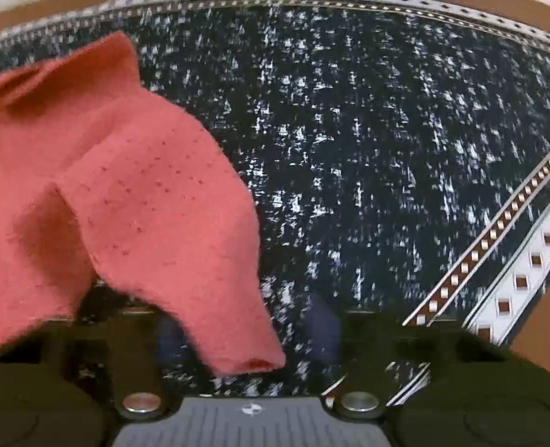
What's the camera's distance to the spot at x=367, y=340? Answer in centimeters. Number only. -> 8.2
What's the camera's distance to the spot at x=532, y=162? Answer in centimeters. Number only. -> 21.1
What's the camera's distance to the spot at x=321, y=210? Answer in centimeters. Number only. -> 19.9
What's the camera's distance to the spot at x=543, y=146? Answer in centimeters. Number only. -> 21.8
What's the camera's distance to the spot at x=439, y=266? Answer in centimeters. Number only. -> 18.2
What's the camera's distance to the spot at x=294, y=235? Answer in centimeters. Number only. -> 19.3
